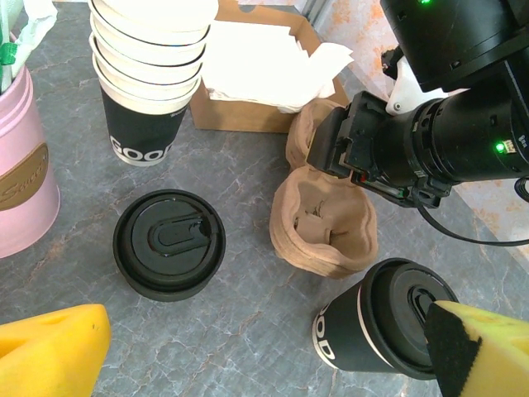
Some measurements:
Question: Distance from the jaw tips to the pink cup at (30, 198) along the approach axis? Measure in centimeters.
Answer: ~13.8 cm

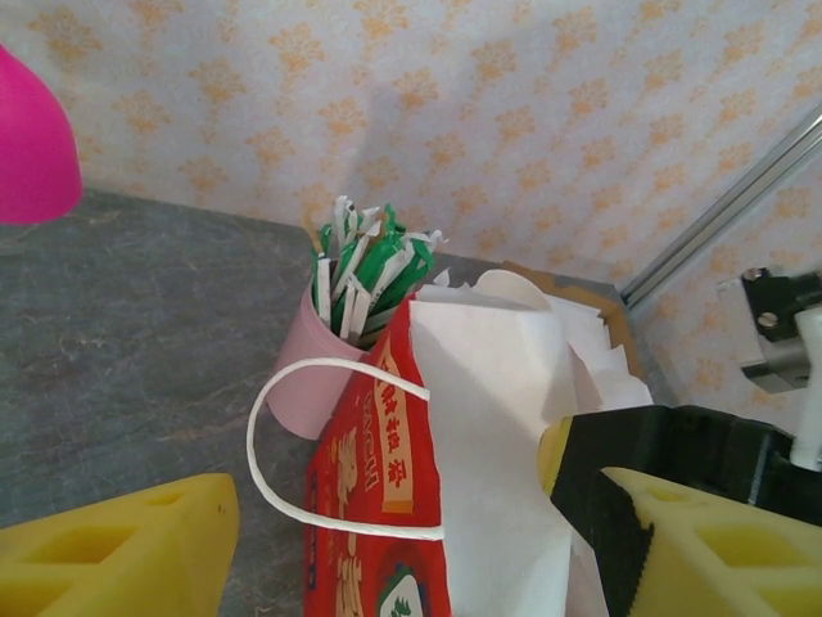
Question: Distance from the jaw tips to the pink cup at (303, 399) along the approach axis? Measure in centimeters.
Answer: ~30.8 cm

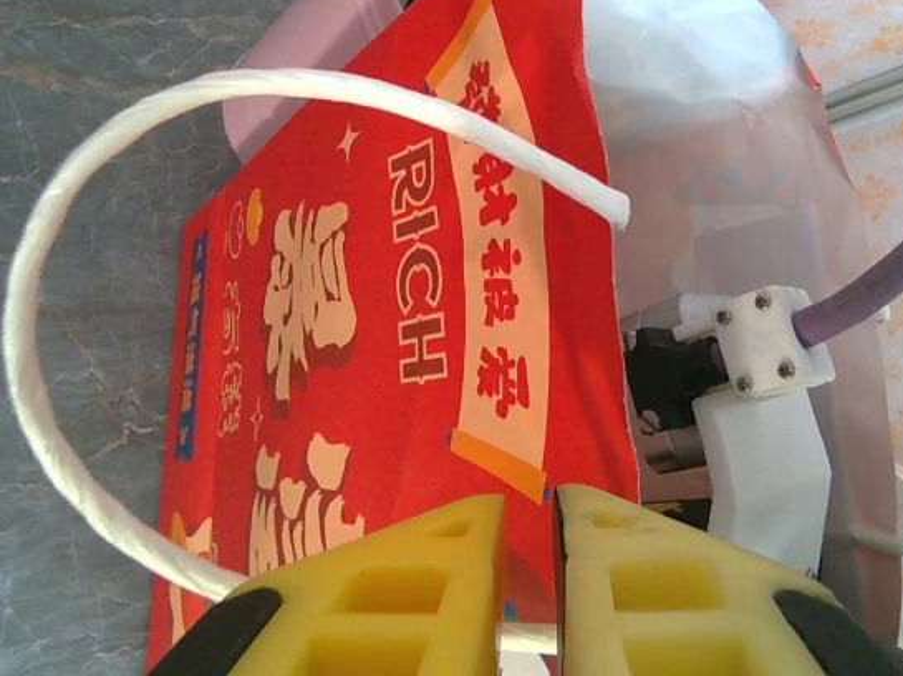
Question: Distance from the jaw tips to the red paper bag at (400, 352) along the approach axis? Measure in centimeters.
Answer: ~6.4 cm

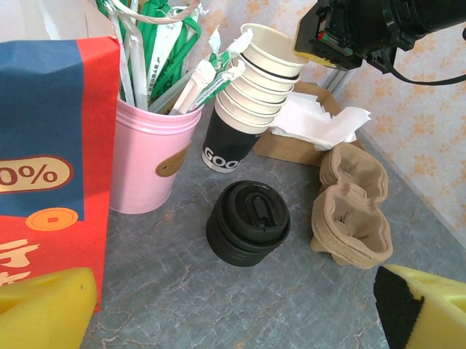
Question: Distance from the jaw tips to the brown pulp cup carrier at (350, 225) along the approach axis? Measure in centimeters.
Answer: ~29.2 cm

